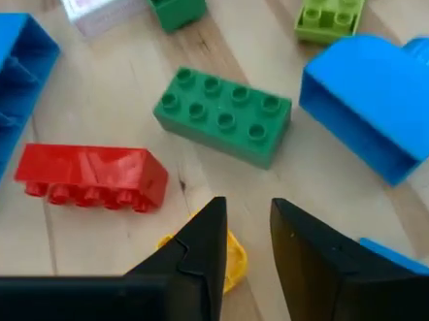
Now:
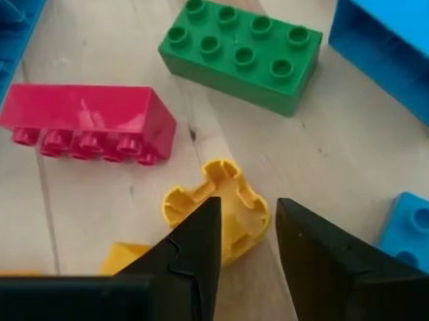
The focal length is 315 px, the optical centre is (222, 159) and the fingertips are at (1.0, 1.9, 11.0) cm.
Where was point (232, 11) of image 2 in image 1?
[216, 81]
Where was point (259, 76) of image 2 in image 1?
[238, 137]
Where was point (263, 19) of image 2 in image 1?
[241, 89]
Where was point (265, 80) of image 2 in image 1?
[243, 142]
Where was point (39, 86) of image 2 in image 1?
[48, 146]
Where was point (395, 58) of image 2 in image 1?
[353, 121]
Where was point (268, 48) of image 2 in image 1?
[245, 114]
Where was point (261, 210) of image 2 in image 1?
[240, 256]
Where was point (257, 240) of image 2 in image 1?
[237, 281]
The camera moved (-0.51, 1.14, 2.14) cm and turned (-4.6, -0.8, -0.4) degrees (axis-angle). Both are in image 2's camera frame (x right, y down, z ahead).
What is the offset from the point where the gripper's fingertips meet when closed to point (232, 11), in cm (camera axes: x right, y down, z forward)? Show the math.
Match in image 1: (216, 81)
Lens distortion: small
Without the rotation = (216, 81) rotated by (4.6, 0.8, 0.4) degrees = (221, 54)
Shift in y = 54 - 11 = 43 px
Pixels from centre = 54 - 159 = -105 px
Depth = (focal length * move down - pixels from centre * move ahead) / shift = (315 * 1.14 - (-105) * 2.14) / 43 = (359.1 - (-224.7)) / 43 = 583.8 / 43 = 13.6 cm
Right of the camera = (x - centre x) * depth / focal length = (232 - 222) * 13.6 / 315 = 0.4 cm
Down from the camera = (y - centre y) * depth / focal length = (11 - 159) * 13.6 / 315 = -6.4 cm
From the fingertips = (right, down, depth) - fingertips = (0.4, -6.4, 13.6) - (1.0, 1.9, 11.0) = (-0.6, -8.3, 2.6) cm
Between the fingers? no
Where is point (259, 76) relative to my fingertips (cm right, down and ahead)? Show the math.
Match in image 1: (238, 137)
Lens distortion: small
Without the rotation = (238, 137) rotated by (4.6, 0.8, 0.4) degrees = (243, 111)
Shift in y = 111 - 76 = 35 px
Pixels from centre = 111 - 159 = -48 px
Depth = (focal length * move down - pixels from centre * move ahead) / shift = (315 * 1.14 - (-48) * 2.14) / 35 = (359.1 - (-102.72)) / 35 = 461.82 / 35 = 13.2 cm
Right of the camera = (x - centre x) * depth / focal length = (259 - 222) * 13.2 / 315 = 1.6 cm
Down from the camera = (y - centre y) * depth / focal length = (76 - 159) * 13.2 / 315 = -3.5 cm
From the fingertips = (right, down, depth) - fingertips = (1.6, -3.5, 13.2) - (1.0, 1.9, 11.0) = (0.6, -5.4, 2.2) cm
Between the fingers? no
